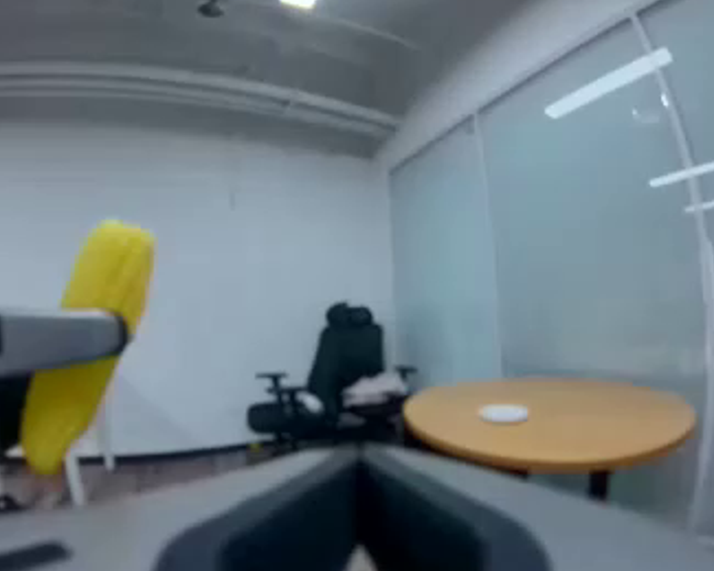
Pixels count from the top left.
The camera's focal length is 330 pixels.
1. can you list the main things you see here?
black office chair, round wooden table, white disc, yellow object, glass wall, dark gripper
2. From the camera's point of view, is the spot at pixel (x=640, y=343) or the plate seen at (x=504, y=411) farther away?
It's the spot at pixel (x=640, y=343).
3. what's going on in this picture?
it's a blurry view of an office-like room with a black swivel chair by a white wall, a round wooden table next to frosted glass panels, and something yellow on the left.
4. What's the depth of the spot at pixel (x=638, y=207) in this frame?
That's 113 centimeters.
5. Distance from camera to the spot at pixel (x=317, y=286): does it exceed 450 centimeters? Answer yes or no.
No
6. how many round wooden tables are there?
just one
7. depth of the spot at pixel (x=477, y=356)
197 centimeters from the camera.
